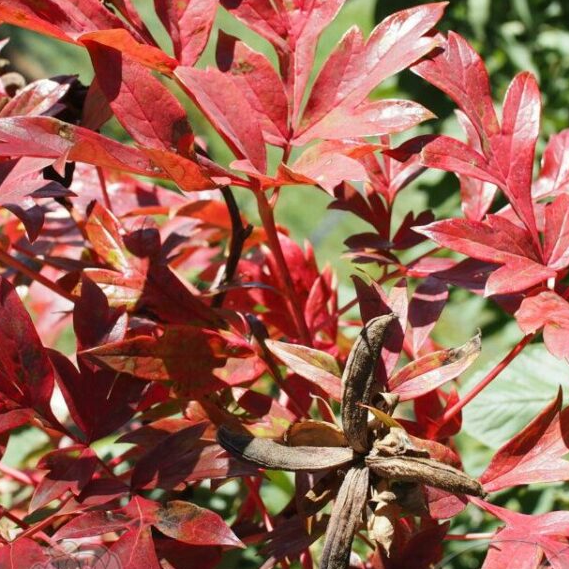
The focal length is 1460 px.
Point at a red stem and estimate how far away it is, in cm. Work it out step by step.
Position in the image: (282, 264)
Opposite edges: (257, 188), (307, 342)
Size in pixels = √((307 − 257)² + (342 − 188)²) = 162 px
Real size ≈ 4.7 cm
Distance from the camera = focal length × real size / size in pixels = 1460 × 4.7 / 162 = 42.4 cm
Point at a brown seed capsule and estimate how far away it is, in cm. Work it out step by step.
Position in the image: (362, 380)
Opposite edges: (350, 447), (377, 316)
Size in pixels = √((377 − 350)² + (447 − 316)²) = 134 px
Real size ≈ 3.4 cm
Distance from the camera = focal length × real size / size in pixels = 1460 × 3.4 / 134 = 37.0 cm
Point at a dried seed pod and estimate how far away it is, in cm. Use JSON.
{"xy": [342, 533], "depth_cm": 36.1}
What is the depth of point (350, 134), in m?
0.38
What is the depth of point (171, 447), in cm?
38.6
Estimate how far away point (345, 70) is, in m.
0.39
